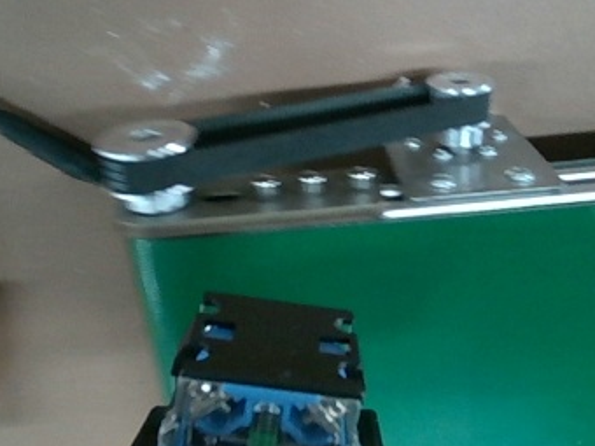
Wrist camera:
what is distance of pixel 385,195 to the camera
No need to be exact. 21 centimeters
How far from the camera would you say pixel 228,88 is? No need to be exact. 25 centimeters
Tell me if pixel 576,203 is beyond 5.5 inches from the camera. yes
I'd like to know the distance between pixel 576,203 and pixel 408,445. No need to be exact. 11 centimeters
